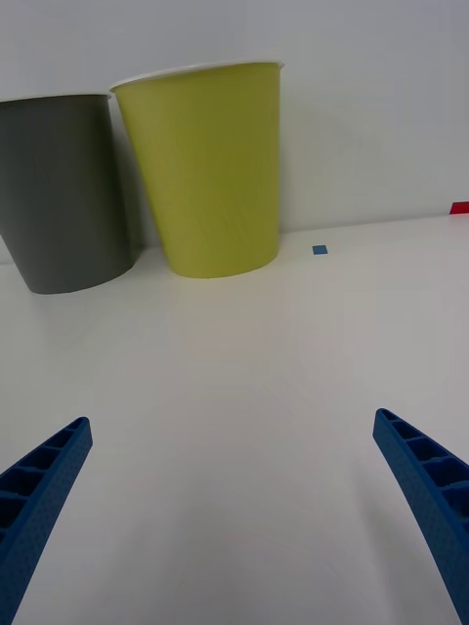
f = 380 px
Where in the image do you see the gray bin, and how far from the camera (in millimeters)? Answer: (63, 206), 463 mm
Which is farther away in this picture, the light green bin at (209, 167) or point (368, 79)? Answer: Of the light green bin at (209, 167) and point (368, 79), the one sitting further away is point (368, 79).
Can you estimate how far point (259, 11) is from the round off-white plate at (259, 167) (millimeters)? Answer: I don't see any round off-white plate in this image.
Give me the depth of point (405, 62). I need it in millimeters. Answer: Relative to the camera, point (405, 62) sits at a depth of 516 mm.
